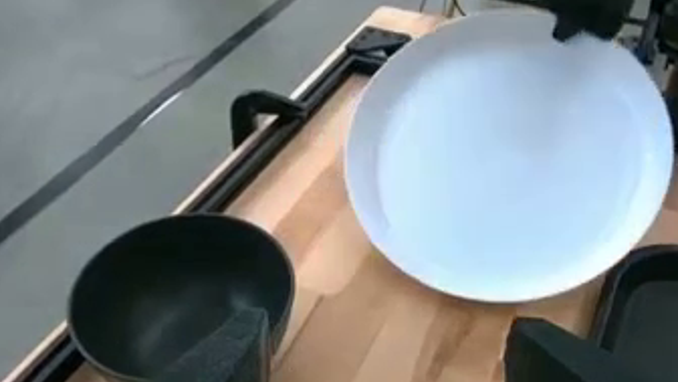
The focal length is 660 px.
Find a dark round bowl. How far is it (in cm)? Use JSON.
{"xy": [194, 267], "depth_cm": 49.4}
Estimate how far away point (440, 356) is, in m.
0.479
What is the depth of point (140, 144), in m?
2.098
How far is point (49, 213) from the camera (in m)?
1.872
